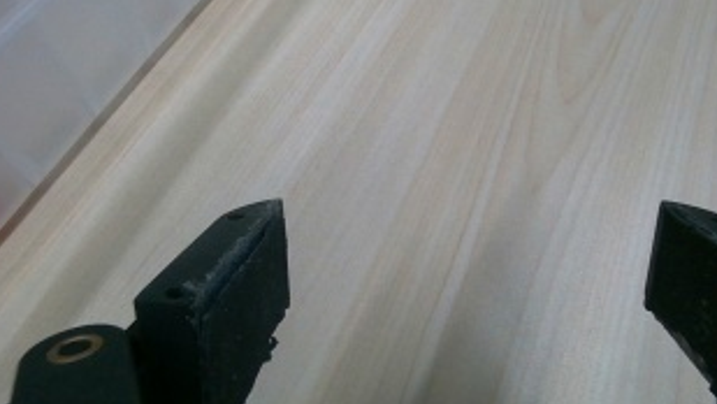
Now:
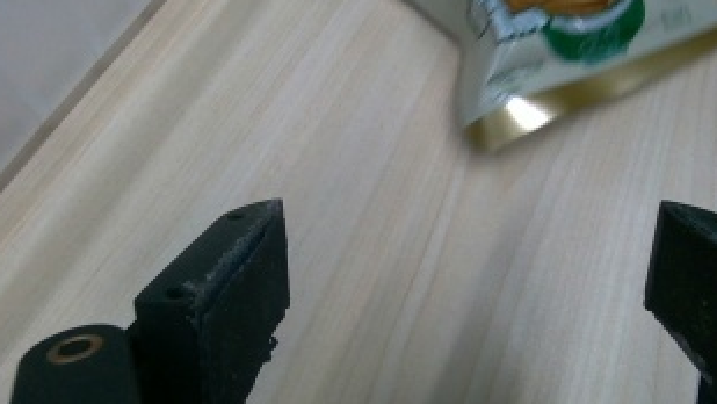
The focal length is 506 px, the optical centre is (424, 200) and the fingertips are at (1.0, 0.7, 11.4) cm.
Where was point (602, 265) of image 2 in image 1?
[626, 266]
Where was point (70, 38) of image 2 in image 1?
[125, 38]
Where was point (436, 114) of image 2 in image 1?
[468, 117]
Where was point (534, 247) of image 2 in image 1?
[562, 248]
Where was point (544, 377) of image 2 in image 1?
[572, 372]
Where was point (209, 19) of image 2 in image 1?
[250, 23]
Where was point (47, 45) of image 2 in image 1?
[105, 44]
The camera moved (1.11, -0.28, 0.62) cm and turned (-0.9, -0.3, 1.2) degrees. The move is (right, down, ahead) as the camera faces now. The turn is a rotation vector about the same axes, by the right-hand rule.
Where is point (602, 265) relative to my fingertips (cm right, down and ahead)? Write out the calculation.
In image 1: (626, 266)
Lens distortion: small
Without the rotation = (626, 266) rotated by (0.9, 0.3, -1.2) degrees = (630, 254)
Parallax in x = 630 - 602 = 28 px
Pixels from centre = 630 - 424 = 206 px
Depth = (focal length × move right - pixels from centre × move ahead) / parallax = (506 × 1.11 - 206 × 0.62) / 28 = (561.66 - 127.72) / 28 = 433.94 / 28 = 15.5 cm
Right of the camera = (x - centre x) × depth / focal length = (602 - 424) × 15.5 / 506 = 5.5 cm
Down from the camera = (y - centre y) × depth / focal length = (265 - 200) × 15.5 / 506 = 2.0 cm
From the fingertips = (right, down, depth) - fingertips = (5.5, 2.0, 15.5) - (1.0, 0.7, 11.4) = (4.5, 1.3, 4.1) cm
Is that point where the fingertips would close? no
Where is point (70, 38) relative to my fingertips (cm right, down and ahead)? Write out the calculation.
In image 1: (125, 38)
Lens distortion: small
Without the rotation = (125, 38) rotated by (0.9, 0.3, -1.2) degrees = (124, 36)
Parallax in x = 124 - 70 = 54 px
Pixels from centre = 124 - 424 = -300 px
Depth = (focal length × move right - pixels from centre × move ahead) / parallax = (506 × 1.11 - (-300) × 0.62) / 54 = (561.66 - (-186)) / 54 = 747.66 / 54 = 13.8 cm
Right of the camera ≈ -9.8 cm
Down from the camera ≈ -4.5 cm
From the fingertips = (right, down, depth) - fingertips = (-9.8, -4.5, 13.8) - (1.0, 0.7, 11.4) = (-10.8, -5.2, 2.4) cm
Is that point where the fingertips would close? no
